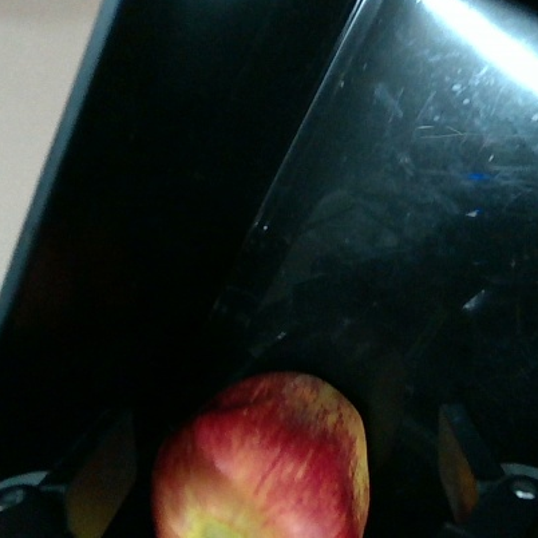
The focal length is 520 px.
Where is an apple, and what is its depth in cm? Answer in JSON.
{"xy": [269, 463], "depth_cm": 14.8}
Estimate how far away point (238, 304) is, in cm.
20.6
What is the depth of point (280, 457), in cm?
14.9
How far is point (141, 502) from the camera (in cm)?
20.3
